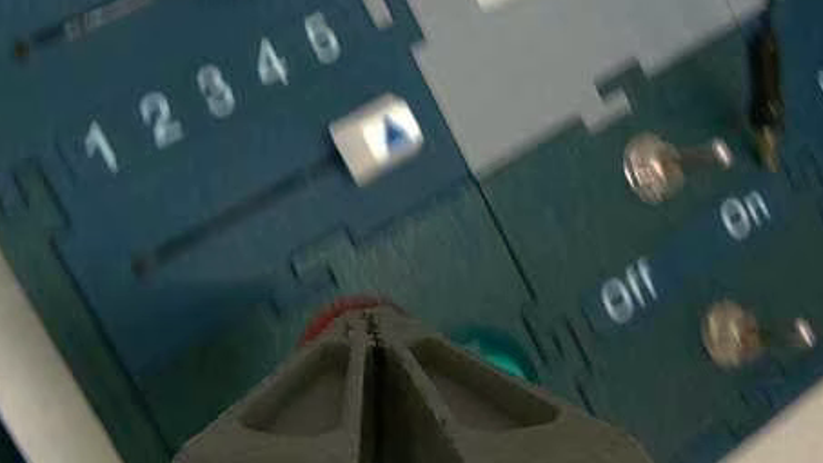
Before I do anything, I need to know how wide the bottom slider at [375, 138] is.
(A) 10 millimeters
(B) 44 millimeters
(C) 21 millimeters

C

